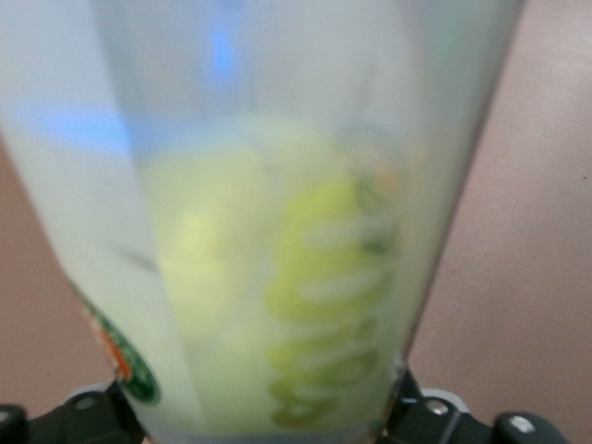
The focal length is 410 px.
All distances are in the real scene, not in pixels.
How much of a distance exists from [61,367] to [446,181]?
10.43 inches

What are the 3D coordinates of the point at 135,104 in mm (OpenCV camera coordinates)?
(-38, -28, 98)

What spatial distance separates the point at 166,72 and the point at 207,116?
0.56 inches

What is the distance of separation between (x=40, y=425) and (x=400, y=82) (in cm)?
16.9

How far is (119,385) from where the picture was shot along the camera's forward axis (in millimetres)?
120

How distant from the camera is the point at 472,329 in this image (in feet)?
0.737

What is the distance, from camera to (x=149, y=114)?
98mm

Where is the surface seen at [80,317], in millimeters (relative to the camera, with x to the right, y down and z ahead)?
(-111, 49, 212)

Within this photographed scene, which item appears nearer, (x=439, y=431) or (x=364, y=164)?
(x=439, y=431)

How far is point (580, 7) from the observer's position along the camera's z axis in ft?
2.606

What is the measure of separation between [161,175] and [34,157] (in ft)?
0.121

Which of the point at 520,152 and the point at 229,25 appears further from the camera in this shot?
the point at 520,152

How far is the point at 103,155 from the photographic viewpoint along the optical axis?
9.7 centimetres

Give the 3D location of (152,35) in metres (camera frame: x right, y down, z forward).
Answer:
(-0.034, -0.045, 0.098)

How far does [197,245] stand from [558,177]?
1.146 ft

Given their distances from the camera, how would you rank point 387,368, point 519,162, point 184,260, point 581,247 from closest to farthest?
point 184,260 → point 387,368 → point 581,247 → point 519,162

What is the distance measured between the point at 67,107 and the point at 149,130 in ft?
0.067

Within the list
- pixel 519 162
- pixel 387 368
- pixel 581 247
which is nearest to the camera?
pixel 387 368

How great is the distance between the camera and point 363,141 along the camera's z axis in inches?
5.06

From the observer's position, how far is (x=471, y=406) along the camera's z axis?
0.192 meters

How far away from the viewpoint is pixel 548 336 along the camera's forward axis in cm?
22.4

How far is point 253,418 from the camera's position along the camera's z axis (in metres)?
0.100

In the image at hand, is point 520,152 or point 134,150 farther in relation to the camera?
point 520,152
